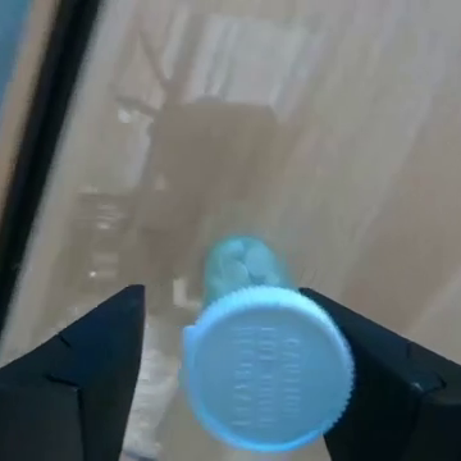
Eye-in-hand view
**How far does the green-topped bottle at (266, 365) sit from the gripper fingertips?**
About 1.9in.

